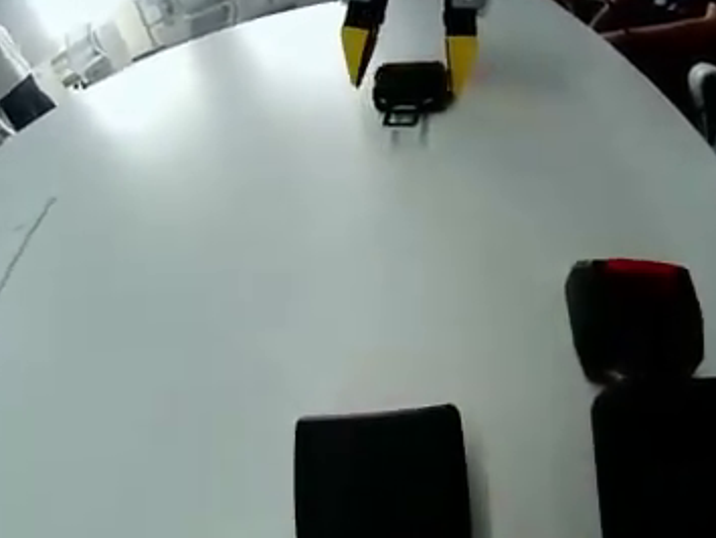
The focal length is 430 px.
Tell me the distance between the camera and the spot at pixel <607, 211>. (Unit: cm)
It's about 19.8 centimeters away.
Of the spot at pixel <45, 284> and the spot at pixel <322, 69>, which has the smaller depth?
The spot at pixel <45, 284> is nearer.
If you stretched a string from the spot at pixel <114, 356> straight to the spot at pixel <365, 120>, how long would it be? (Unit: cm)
Around 21.9 centimeters.
